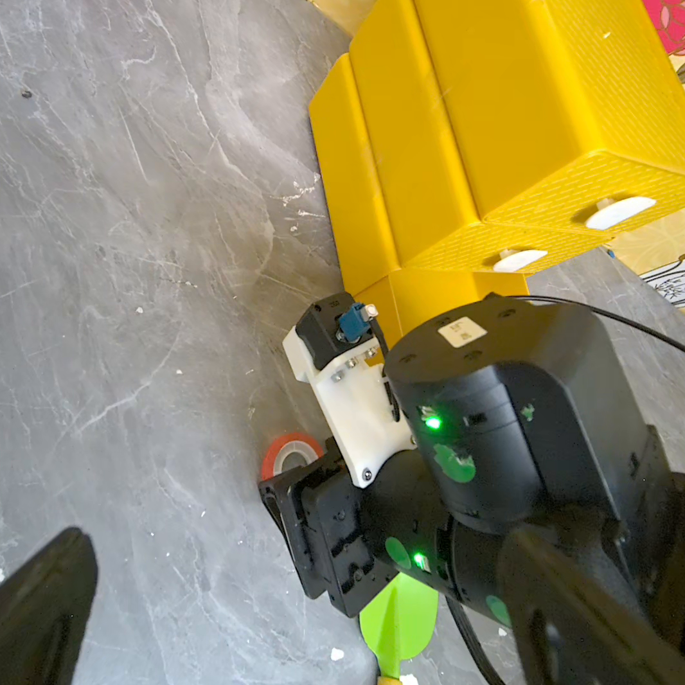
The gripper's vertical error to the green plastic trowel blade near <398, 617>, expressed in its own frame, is 26 cm down.
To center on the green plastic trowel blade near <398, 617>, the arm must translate right.
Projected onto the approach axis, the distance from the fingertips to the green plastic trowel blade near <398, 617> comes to 13 cm.
